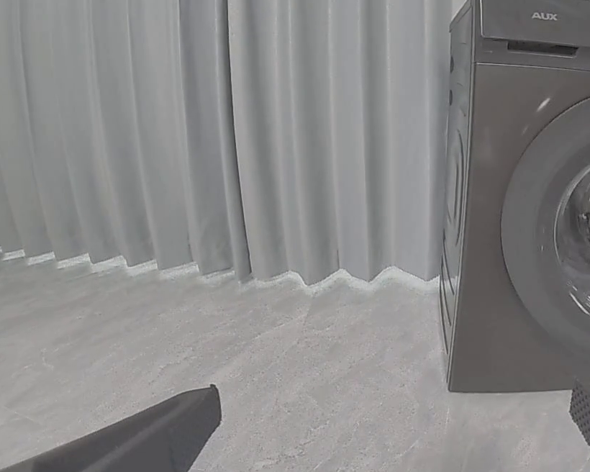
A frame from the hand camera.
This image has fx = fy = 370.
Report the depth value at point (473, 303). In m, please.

About 0.668m from the camera.

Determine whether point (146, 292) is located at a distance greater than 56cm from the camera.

yes

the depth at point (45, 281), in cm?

Maybe 151.1cm.

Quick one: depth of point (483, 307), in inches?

Close to 26.2in.

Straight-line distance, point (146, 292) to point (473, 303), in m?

Somewhere around 1.146m.

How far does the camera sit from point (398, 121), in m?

1.068m from the camera.

